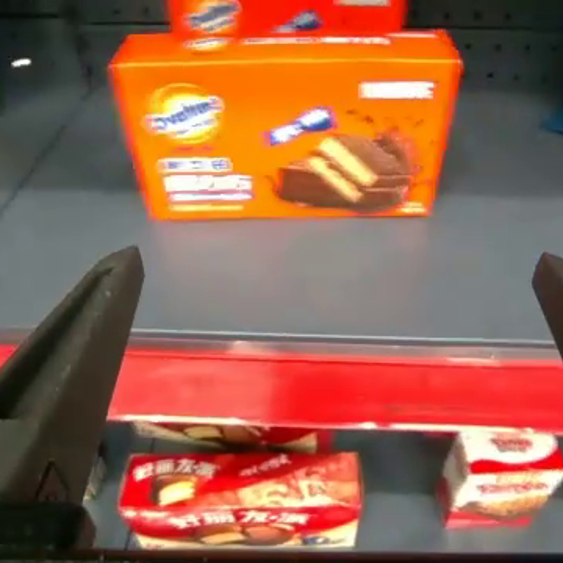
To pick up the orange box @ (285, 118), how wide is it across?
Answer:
approximately 101 mm
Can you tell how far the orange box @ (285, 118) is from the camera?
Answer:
approximately 274 mm
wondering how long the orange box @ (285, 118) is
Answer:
approximately 177 mm
